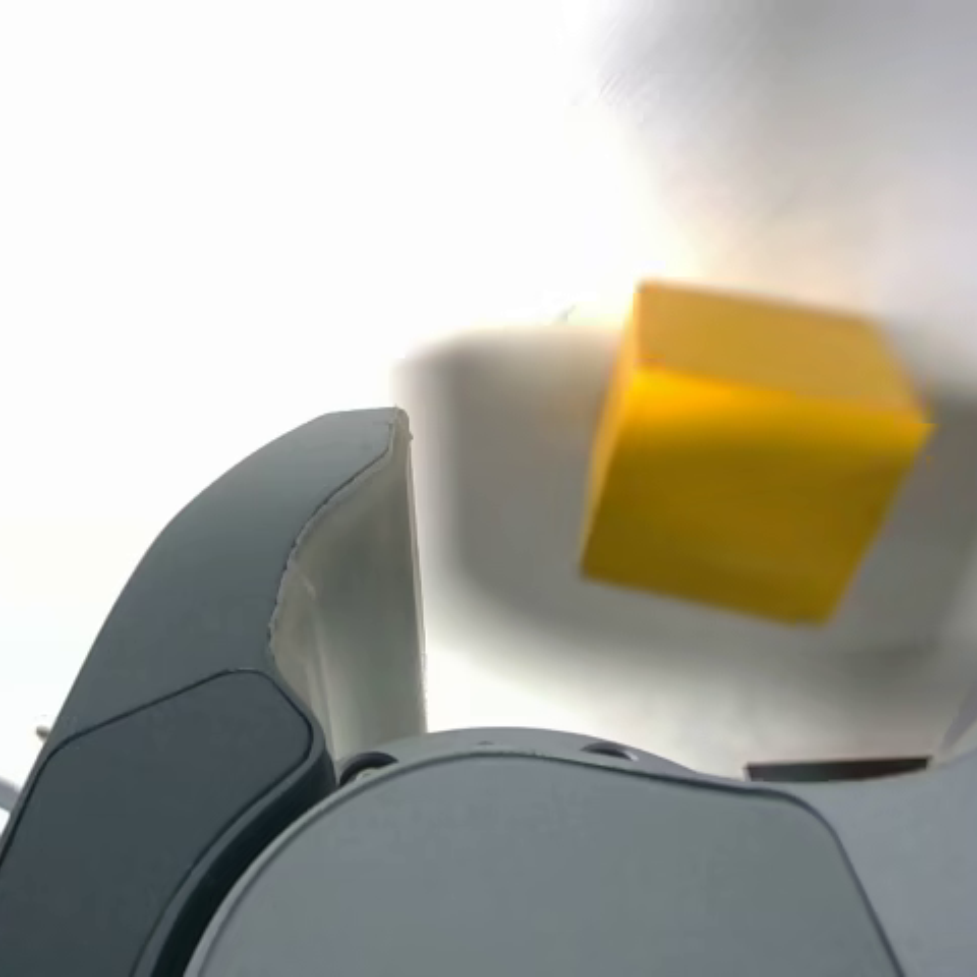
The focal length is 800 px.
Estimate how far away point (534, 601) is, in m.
0.19
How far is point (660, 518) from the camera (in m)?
0.12
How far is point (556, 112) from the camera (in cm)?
13.3
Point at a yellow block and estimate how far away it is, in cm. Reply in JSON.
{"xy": [752, 454], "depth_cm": 11.6}
